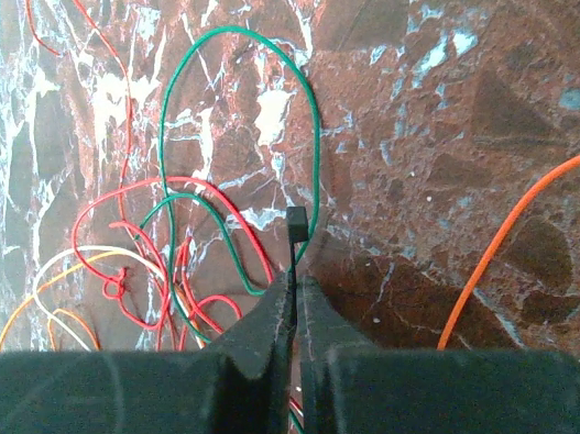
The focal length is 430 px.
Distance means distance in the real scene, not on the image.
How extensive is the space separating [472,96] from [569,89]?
2.1 cm

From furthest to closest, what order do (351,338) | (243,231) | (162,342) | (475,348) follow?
(162,342)
(243,231)
(475,348)
(351,338)

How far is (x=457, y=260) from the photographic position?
0.113 meters

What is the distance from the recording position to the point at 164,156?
0.206m

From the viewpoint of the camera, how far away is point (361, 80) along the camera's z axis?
0.129 metres

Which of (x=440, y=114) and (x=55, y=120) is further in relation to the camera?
(x=55, y=120)

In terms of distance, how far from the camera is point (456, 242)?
11.3 cm

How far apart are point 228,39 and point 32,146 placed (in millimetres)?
236

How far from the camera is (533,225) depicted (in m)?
0.100

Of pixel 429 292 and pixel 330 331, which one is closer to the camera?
pixel 330 331

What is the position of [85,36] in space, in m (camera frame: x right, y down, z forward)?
(-0.116, -0.102, 0.250)

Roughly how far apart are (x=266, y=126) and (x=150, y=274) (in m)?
0.115

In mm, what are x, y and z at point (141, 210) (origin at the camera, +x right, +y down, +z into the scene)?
(-77, -3, 226)

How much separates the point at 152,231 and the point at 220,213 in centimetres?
5.8

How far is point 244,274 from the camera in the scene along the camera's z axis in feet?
0.573

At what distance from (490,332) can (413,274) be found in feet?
0.083

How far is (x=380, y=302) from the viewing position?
132mm

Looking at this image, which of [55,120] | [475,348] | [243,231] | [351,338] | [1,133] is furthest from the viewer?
[1,133]

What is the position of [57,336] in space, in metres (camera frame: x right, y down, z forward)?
(-0.183, 0.095, 0.340)

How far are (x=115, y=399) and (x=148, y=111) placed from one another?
0.656 feet

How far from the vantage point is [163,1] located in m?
0.194

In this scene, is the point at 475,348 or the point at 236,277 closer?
the point at 475,348

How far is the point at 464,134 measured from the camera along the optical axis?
0.109 metres
